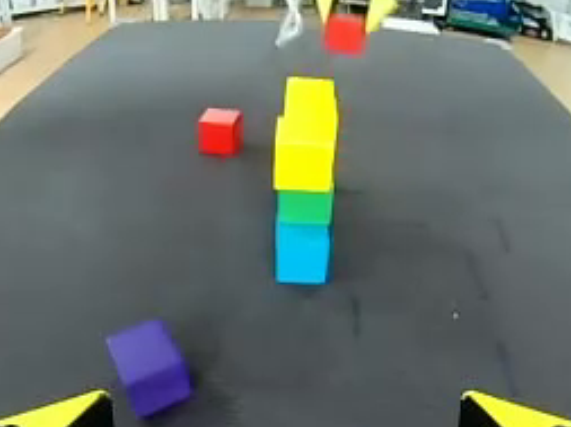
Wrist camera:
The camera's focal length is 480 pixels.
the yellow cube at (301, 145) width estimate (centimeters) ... 2.9
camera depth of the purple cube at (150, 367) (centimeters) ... 19.5
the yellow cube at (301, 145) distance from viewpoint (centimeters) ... 24.0
